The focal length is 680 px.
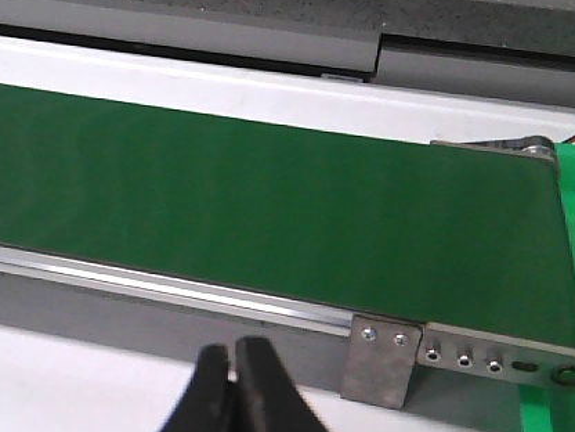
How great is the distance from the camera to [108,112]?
0.446 meters

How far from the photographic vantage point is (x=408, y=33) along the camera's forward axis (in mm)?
577

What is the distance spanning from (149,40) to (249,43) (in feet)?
0.312

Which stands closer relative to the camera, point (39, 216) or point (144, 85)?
point (39, 216)

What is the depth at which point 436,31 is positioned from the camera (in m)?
0.571

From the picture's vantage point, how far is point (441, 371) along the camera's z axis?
39.8cm

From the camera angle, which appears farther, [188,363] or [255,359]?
[188,363]

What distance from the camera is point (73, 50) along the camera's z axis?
2.103 feet

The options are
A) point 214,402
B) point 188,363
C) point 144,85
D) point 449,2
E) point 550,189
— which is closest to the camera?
point 214,402

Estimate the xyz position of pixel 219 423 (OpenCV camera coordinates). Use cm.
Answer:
(-0.9, 2.6, 8.6)

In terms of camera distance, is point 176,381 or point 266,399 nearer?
point 266,399

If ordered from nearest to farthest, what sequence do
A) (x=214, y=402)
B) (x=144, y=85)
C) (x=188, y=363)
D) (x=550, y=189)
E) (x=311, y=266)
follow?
(x=214, y=402), (x=311, y=266), (x=188, y=363), (x=550, y=189), (x=144, y=85)

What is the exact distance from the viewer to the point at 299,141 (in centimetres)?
43.6

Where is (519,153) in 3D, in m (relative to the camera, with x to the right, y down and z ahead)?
(0.144, -0.039, 0.441)

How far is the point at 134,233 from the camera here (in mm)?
364

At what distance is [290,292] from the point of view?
1.121 feet

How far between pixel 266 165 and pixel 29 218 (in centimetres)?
14.2

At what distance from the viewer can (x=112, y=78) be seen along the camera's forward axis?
61.0 cm

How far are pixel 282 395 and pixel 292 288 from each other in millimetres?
252

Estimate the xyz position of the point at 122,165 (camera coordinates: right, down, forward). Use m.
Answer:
(-0.100, -0.031, 0.407)

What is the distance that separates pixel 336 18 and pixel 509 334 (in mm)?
336

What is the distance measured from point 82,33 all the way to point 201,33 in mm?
117

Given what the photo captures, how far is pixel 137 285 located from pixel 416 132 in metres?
0.311
